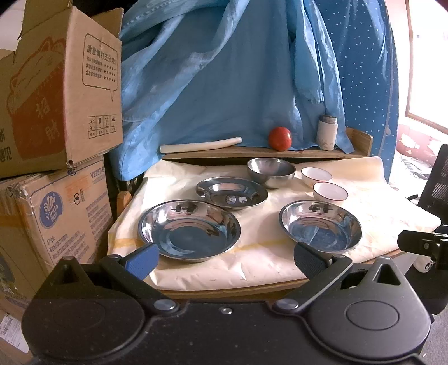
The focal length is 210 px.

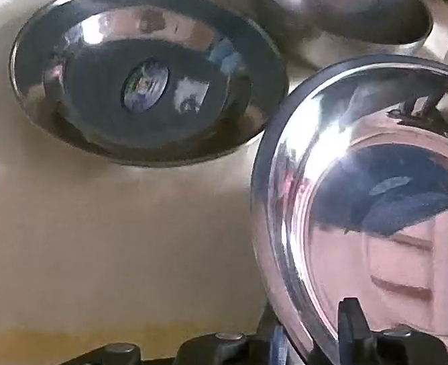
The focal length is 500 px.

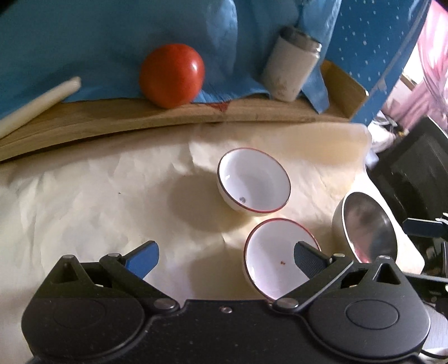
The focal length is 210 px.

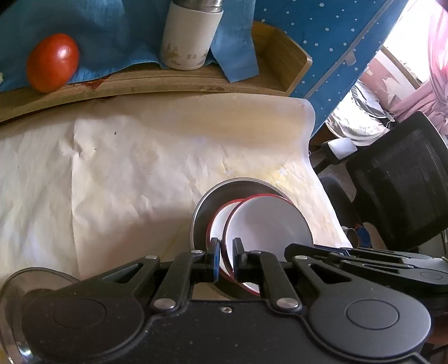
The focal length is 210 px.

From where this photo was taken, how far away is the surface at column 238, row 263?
It's about 0.107 m away.
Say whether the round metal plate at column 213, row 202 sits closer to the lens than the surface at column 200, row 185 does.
yes
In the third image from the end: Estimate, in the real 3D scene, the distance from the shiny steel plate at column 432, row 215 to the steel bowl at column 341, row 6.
0.206 m or so.
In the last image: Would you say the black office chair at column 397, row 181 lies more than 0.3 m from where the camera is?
yes
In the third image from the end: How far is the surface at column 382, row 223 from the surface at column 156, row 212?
I get 0.119 m.
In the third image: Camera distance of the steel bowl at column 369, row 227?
Roughly 0.265 m.
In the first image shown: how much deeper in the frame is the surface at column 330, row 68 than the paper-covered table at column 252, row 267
The surface at column 330, row 68 sits 0.233 m further back.
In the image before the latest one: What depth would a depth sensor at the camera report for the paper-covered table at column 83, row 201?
0.194 m or so.
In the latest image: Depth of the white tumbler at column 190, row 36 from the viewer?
About 0.197 m from the camera.
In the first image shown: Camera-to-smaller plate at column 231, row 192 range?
Estimated at 0.520 m.
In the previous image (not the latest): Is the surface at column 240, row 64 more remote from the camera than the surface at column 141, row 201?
yes
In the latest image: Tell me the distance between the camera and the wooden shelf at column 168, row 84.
I'd estimate 0.230 m.
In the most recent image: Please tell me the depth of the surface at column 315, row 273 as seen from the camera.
Maybe 0.076 m.
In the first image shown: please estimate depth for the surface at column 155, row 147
Somewhere near 0.520 m.
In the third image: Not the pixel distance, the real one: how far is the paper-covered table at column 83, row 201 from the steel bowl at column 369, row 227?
Roughly 0.389 m.
